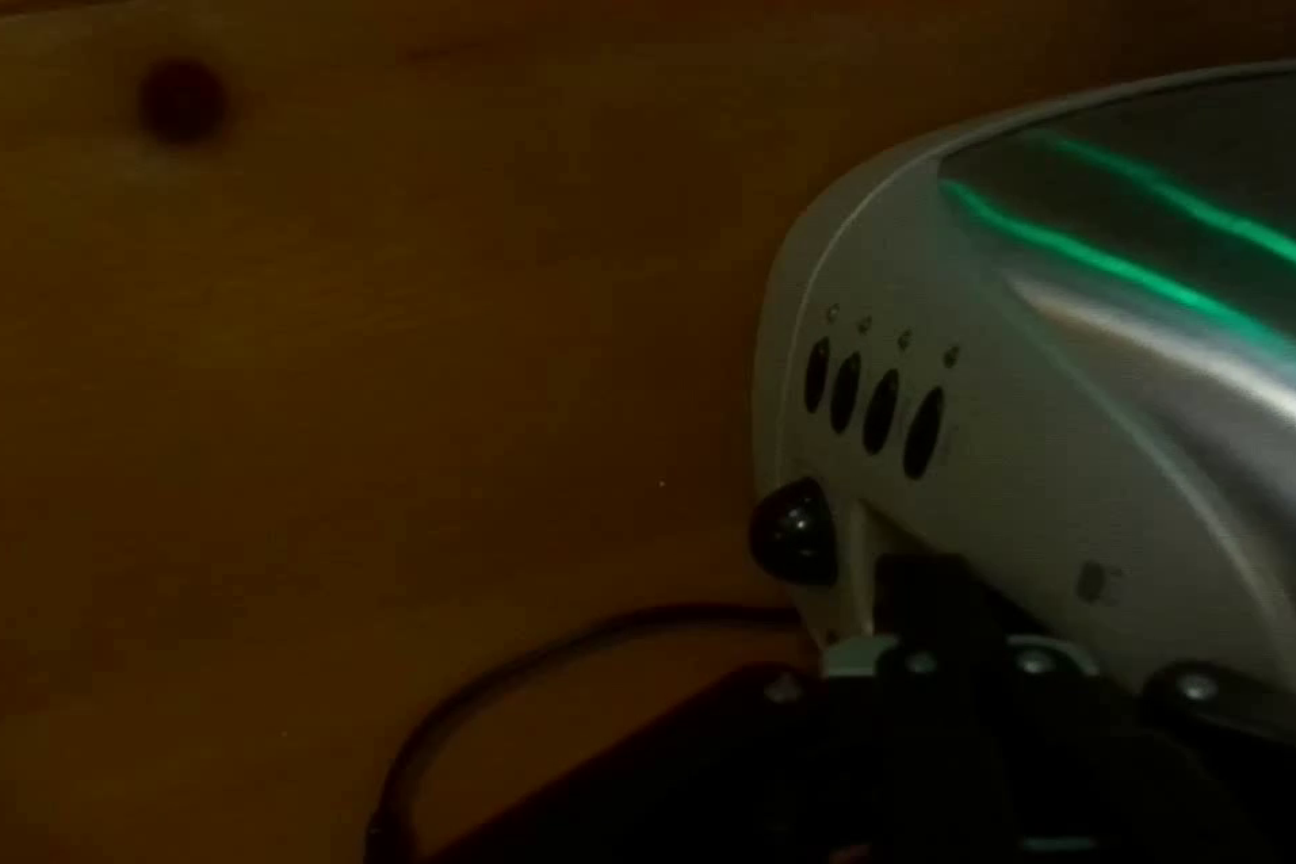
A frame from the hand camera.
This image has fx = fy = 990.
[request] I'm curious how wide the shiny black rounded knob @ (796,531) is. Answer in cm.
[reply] About 2.0 cm.
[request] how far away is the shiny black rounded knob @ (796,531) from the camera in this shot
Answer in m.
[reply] 0.215 m or so.
